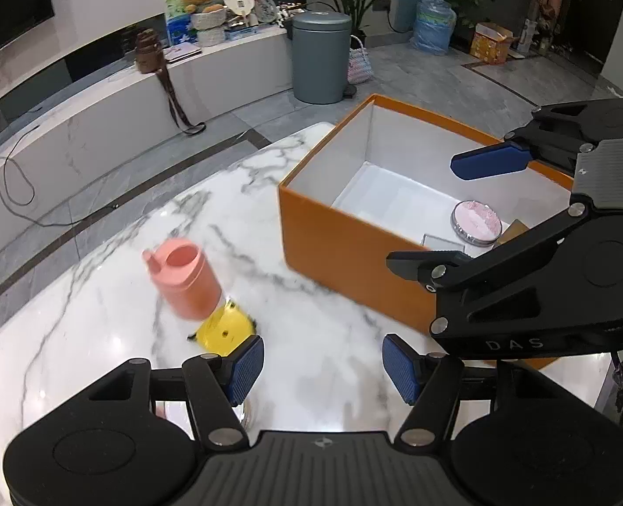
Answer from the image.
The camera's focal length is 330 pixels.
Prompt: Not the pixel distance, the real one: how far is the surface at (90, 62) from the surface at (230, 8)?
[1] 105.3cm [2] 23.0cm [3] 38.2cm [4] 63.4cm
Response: [4] 63.4cm

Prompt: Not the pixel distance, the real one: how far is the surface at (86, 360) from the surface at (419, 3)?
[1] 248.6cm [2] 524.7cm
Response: [1] 248.6cm

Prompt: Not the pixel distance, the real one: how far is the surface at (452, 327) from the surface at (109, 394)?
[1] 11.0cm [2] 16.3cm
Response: [1] 11.0cm

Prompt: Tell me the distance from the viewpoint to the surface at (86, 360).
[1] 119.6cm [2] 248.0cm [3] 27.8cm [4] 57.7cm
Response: [3] 27.8cm

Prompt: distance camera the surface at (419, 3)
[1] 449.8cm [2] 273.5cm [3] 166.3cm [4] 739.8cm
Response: [3] 166.3cm

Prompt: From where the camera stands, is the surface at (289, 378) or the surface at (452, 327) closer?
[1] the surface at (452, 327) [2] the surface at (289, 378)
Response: [1] the surface at (452, 327)

